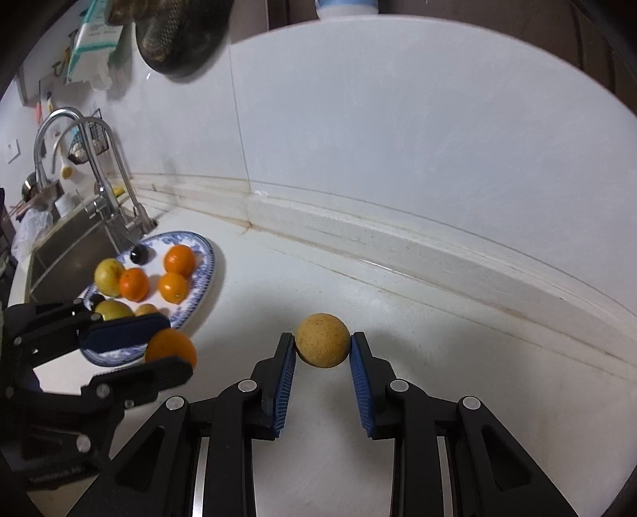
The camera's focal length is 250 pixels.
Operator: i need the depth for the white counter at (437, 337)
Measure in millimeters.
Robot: Its depth is about 190 millimeters.
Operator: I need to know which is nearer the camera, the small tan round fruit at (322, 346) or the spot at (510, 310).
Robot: Going with the small tan round fruit at (322, 346).
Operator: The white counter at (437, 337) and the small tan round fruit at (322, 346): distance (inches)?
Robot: About 5.2 inches, straight-line.
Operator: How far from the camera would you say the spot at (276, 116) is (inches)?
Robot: Somewhere near 8.4 inches.
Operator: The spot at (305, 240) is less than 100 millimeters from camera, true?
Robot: No.
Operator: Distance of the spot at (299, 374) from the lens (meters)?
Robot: It's 0.175 meters away.
